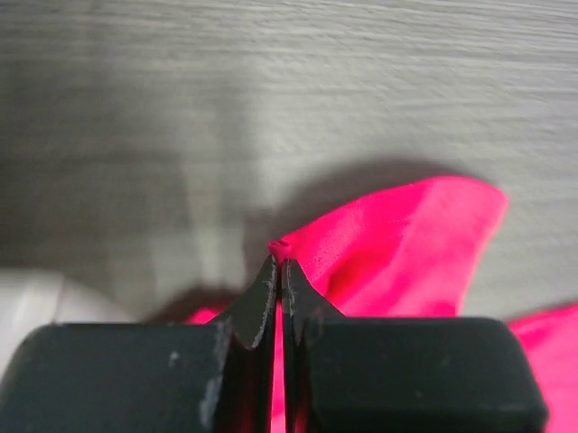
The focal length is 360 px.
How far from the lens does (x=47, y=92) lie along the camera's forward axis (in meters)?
0.13

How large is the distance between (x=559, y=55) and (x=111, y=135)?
228 mm

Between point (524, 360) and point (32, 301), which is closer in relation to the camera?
point (524, 360)

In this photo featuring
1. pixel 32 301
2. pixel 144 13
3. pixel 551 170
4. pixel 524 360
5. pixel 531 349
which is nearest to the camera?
pixel 524 360

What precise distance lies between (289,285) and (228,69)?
9.4 centimetres

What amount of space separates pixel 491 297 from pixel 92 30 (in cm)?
26.5

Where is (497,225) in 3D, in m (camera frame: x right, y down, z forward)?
(0.125, 0.004, 0.212)

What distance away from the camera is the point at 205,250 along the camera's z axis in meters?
0.17

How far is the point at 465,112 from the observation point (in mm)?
184

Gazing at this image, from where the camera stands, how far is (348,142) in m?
0.17

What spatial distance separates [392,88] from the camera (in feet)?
0.55

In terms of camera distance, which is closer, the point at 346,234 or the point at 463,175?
the point at 346,234

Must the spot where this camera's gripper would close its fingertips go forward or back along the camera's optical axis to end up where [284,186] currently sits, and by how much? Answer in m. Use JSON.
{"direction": "forward", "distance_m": 0.021}

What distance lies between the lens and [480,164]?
0.20m

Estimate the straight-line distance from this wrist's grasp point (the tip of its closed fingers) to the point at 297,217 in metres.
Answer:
0.03

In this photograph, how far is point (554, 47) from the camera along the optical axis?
18.6 cm

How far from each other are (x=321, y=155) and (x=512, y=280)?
0.550 feet

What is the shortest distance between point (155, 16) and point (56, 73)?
0.04m

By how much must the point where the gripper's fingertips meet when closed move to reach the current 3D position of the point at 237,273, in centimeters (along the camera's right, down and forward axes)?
(-2.3, 1.0, 2.9)

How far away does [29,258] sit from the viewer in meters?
0.15

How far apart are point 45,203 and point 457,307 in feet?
0.72

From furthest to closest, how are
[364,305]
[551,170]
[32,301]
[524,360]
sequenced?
[551,170] > [364,305] > [32,301] > [524,360]

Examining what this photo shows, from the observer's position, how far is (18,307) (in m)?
0.15

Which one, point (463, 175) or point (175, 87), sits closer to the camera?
point (175, 87)

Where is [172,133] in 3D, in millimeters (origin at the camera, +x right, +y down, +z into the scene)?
(-49, -36, 148)

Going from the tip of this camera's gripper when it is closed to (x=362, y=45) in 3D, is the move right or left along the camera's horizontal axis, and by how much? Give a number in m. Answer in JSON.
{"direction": "right", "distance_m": 0.036}

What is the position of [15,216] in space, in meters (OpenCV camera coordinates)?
(-0.111, -0.001, 0.142)
